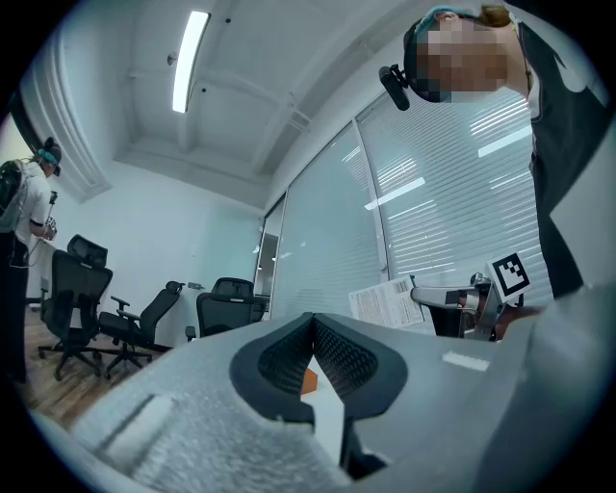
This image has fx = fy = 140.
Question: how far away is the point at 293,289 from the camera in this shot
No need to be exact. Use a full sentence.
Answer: Measured from the camera, the point at 293,289 is 1.06 metres away.

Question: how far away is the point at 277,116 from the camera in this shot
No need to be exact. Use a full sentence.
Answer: Measured from the camera, the point at 277,116 is 1.75 metres away.

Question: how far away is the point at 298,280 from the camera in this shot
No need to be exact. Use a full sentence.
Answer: Measured from the camera, the point at 298,280 is 1.03 metres away.

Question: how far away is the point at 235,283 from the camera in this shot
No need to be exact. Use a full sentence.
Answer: Measured from the camera, the point at 235,283 is 1.00 metres away.

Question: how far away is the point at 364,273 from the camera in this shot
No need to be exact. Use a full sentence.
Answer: Measured from the camera, the point at 364,273 is 0.61 metres away.

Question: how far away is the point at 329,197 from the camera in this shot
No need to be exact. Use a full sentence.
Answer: Measured from the camera, the point at 329,197 is 0.99 metres away.

